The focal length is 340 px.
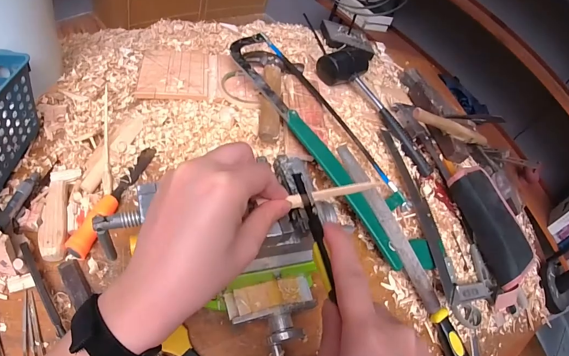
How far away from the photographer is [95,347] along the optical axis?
15.0 cm

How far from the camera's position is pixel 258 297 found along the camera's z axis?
0.296 metres

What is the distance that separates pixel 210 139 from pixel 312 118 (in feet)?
0.511

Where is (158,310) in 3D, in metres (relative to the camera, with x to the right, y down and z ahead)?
(-0.069, 0.072, 0.166)

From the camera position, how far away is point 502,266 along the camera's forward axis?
0.437 metres

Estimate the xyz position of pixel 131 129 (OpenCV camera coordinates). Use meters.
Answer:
(-0.196, -0.069, 0.405)

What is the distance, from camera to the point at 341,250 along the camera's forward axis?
21.0 centimetres

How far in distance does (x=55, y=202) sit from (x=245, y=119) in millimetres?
269

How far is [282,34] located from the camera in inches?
26.85

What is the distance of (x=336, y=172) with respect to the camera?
431 millimetres

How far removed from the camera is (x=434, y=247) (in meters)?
0.431

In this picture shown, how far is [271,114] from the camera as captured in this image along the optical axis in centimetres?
45.3

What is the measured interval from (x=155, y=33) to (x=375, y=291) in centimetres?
59.0

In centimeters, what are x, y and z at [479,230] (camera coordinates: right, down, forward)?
(32.4, 7.0, 48.2)

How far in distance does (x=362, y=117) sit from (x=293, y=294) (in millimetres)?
349

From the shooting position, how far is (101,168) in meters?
0.358
